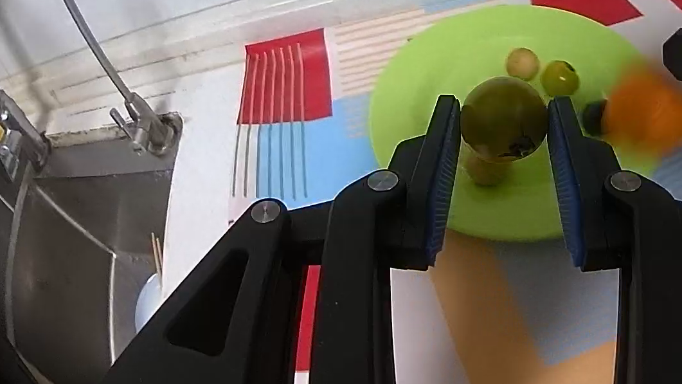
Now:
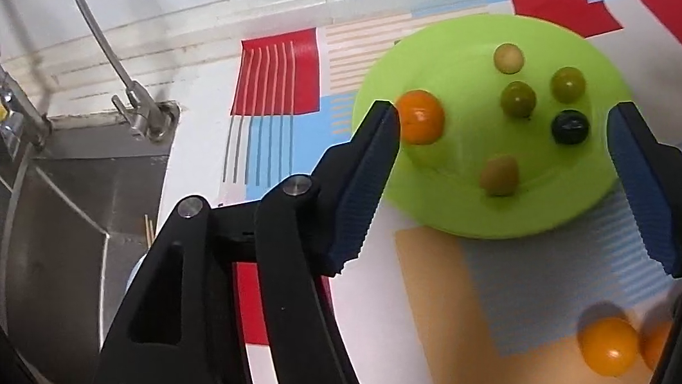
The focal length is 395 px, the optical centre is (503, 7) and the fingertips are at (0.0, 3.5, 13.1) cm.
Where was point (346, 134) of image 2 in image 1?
[366, 137]
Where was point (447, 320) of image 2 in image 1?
[480, 326]
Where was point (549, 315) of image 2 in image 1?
[591, 320]
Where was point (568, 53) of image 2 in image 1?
[589, 42]
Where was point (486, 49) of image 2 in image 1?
[503, 42]
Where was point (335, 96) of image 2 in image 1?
[347, 99]
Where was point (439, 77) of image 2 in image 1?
[456, 73]
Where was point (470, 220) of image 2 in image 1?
[501, 223]
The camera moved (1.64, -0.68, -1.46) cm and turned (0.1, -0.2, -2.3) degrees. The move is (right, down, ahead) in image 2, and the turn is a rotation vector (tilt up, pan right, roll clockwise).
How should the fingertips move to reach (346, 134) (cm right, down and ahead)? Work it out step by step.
Same point in image 1: (366, 137)
Lens distortion: too large to triangulate
Depth by eye ≈ 28.9 cm
Right of the camera ≈ -12.6 cm
Down from the camera ≈ 10.2 cm
From the fingertips = (right, down, depth) - fingertips = (-12.6, 10.2, 28.9) - (0.0, 3.5, 13.1) = (-12.6, 6.7, 15.8) cm
Between the fingers? no
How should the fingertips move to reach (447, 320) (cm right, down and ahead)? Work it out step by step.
Same point in image 1: (480, 326)
Lens distortion: too large to triangulate
Depth by eye ≈ 17.8 cm
Right of the camera ≈ -3.3 cm
Down from the camera ≈ 18.6 cm
From the fingertips = (right, down, depth) - fingertips = (-3.3, 18.6, 17.8) - (0.0, 3.5, 13.1) = (-3.3, 15.1, 4.7) cm
Between the fingers? no
